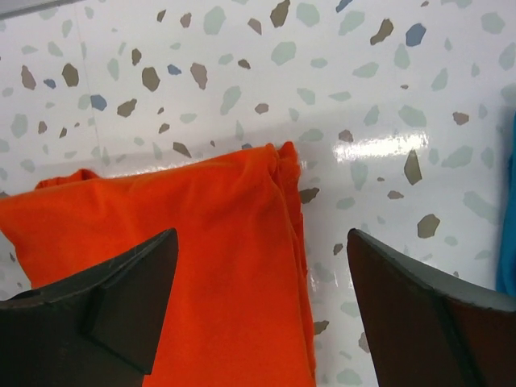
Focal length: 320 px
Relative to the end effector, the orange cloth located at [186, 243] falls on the left.
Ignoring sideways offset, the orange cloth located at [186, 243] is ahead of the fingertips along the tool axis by 1.2 in.
